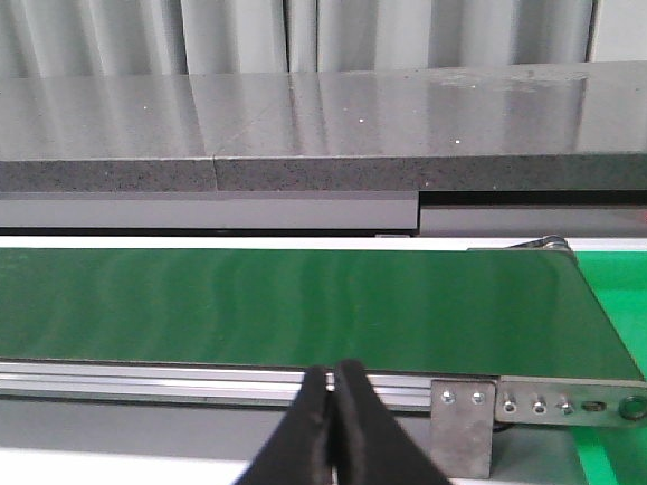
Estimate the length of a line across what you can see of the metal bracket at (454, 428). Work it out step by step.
Actual size ≈ 3.2 cm
Endpoints: (431, 427), (492, 430)
Size in pixels = √((492 - 431)² + (430 - 427)²) = 61 px
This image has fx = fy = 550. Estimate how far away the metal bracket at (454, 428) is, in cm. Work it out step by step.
Distance from the camera = focal length · actual size / size in pixels = 550 · 3.2 / 61 = 28.9 cm
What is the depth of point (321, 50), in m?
1.164
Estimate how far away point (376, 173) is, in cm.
57.6
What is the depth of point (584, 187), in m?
0.554
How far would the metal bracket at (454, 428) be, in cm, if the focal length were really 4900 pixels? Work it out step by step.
Distance from the camera = focal length · actual size / size in pixels = 4900 · 3.2 / 61 = 257.0 cm
